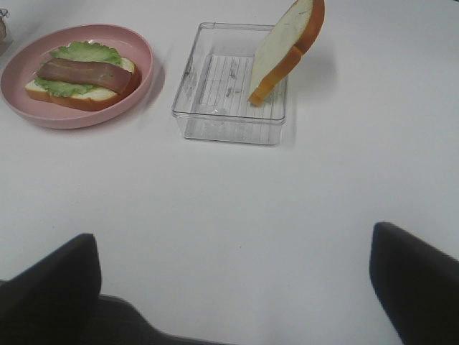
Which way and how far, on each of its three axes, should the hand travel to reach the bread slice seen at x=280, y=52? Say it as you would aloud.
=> Right: seven centimetres, then up: four centimetres, then forward: thirty-five centimetres.
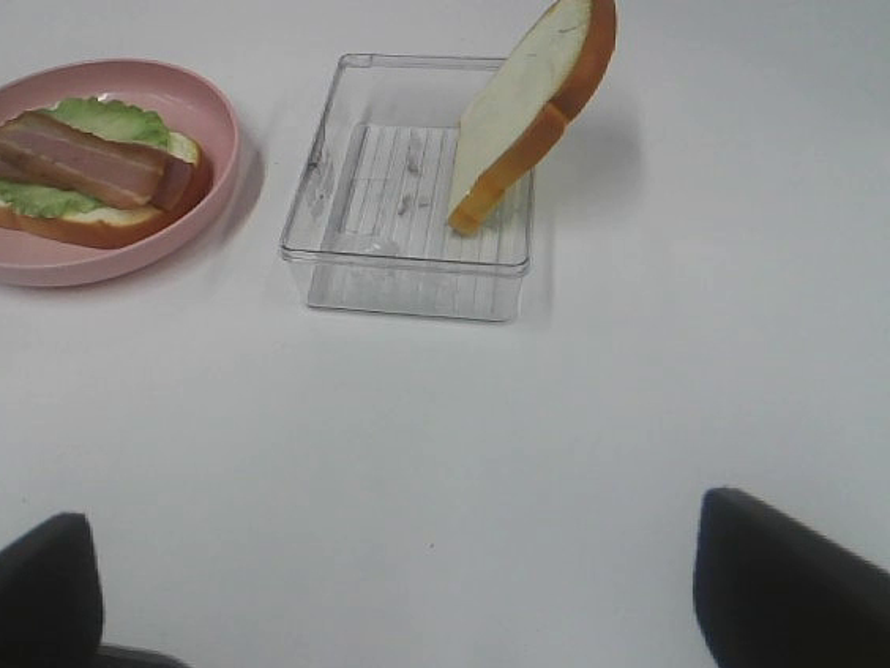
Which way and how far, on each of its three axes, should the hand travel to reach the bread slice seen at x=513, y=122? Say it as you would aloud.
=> Right: eight centimetres, then up: three centimetres, then forward: thirty-five centimetres.
